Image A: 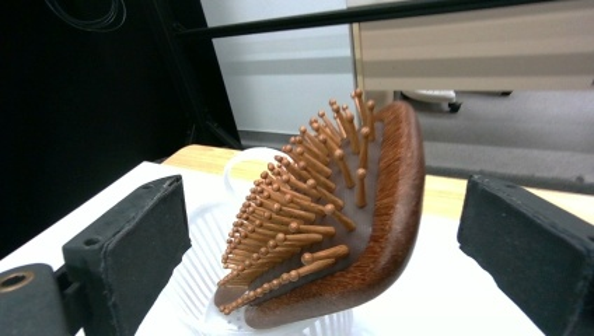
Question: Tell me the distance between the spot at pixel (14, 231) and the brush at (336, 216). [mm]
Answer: The estimated distance from the brush at (336, 216) to the spot at pixel (14, 231) is 1375 millimeters.

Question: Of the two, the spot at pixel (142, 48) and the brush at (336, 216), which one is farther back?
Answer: Seen from the camera, of the spot at pixel (142, 48) and the brush at (336, 216) the further one is the spot at pixel (142, 48).

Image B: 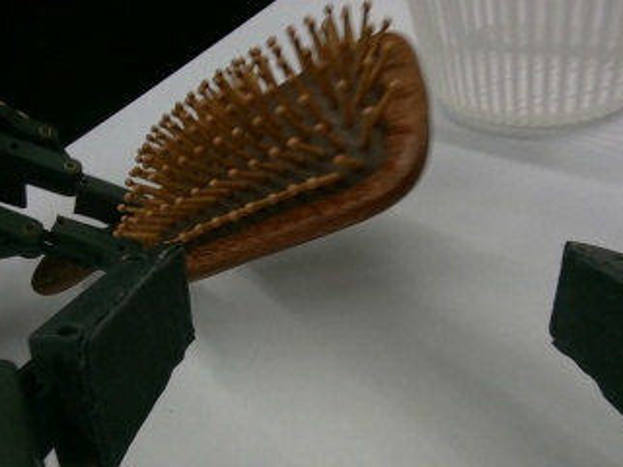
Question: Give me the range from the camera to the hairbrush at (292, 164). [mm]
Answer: The camera sees the hairbrush at (292, 164) at a depth of 134 millimeters.

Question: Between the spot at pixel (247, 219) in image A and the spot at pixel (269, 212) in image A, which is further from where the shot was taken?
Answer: Measured from the camera, the farther of the spot at pixel (269, 212) in image A and the spot at pixel (247, 219) in image A is the spot at pixel (247, 219) in image A.

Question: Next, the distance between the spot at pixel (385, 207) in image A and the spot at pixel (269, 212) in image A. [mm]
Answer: The spot at pixel (385, 207) in image A and the spot at pixel (269, 212) in image A sit about 36 millimeters from each other.

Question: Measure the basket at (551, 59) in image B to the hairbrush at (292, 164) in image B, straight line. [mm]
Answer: The distance from the basket at (551, 59) in image B to the hairbrush at (292, 164) in image B is 133 millimeters.

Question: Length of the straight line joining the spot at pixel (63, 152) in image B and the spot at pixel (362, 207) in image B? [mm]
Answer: The distance of the spot at pixel (63, 152) in image B from the spot at pixel (362, 207) in image B is about 177 millimeters.

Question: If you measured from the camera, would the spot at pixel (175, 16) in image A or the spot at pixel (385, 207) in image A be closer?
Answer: Of the two, the spot at pixel (175, 16) in image A and the spot at pixel (385, 207) in image A, the one nearest the camera is the spot at pixel (385, 207) in image A.

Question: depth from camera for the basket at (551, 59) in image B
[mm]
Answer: The basket at (551, 59) in image B is at a depth of 180 millimeters.

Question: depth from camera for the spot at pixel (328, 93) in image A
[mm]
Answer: The z-distance from the camera to the spot at pixel (328, 93) in image A is 1406 millimeters.

